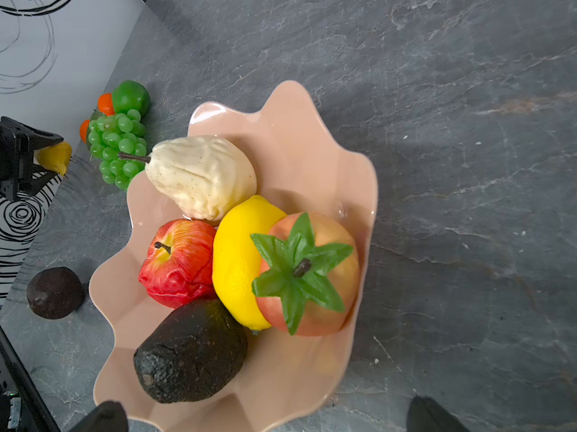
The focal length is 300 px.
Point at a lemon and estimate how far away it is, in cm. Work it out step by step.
Pixel: (252, 216)
Endpoints: (237, 320), (254, 195)
Size in pixels = √((254 − 237)² + (320 − 195)²) = 126 px
Real size ≈ 8.0 cm
Distance from the camera = focal length × real size ÷ size in pixels = 300 × 8.0 ÷ 126 = 19.0 cm
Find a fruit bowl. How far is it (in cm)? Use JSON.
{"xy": [313, 177], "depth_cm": 22.2}
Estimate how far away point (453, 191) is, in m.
0.20
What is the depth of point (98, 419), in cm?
8.1
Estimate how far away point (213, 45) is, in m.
0.43
